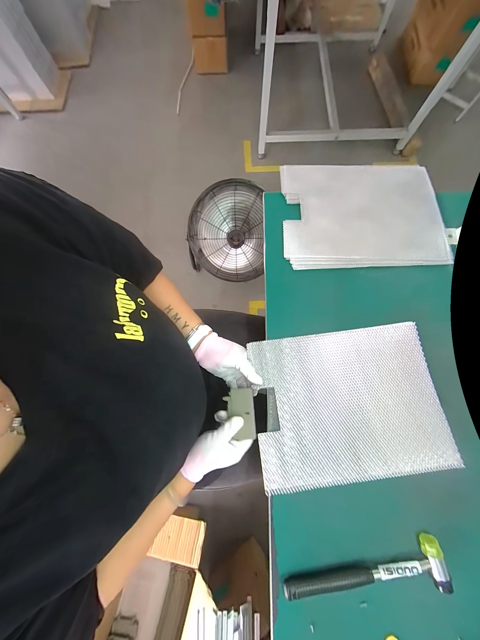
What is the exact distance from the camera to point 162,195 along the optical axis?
1.70m

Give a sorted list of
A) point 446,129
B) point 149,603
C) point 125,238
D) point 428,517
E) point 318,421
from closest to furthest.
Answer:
point 125,238
point 318,421
point 428,517
point 149,603
point 446,129

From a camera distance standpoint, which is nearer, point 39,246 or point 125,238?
point 39,246

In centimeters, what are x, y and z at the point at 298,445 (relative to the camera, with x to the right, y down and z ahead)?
(10.3, 21.9, 37.1)

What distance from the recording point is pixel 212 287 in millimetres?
1289

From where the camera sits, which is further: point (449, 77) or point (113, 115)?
point (113, 115)

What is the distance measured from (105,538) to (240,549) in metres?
1.04

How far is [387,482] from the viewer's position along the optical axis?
49.0cm

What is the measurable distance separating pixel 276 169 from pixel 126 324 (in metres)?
1.56

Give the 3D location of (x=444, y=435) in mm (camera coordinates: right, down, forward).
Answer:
(352, 198, 364)

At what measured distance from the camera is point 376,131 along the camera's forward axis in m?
1.25

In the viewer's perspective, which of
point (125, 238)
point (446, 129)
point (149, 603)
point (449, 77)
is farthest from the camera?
point (446, 129)

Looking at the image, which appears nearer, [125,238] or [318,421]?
[125,238]

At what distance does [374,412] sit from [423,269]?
31.3cm

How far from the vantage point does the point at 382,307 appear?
1.363ft

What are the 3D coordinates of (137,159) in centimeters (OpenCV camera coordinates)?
(-76.6, -120.7, 158.7)

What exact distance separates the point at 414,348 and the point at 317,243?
279mm

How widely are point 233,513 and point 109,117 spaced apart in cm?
258.0

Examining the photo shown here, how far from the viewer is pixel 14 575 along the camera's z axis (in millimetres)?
145

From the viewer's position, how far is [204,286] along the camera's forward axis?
1.30 m

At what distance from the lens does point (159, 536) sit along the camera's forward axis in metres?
0.65

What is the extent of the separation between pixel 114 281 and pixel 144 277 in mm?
97

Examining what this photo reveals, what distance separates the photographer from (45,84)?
1497 mm
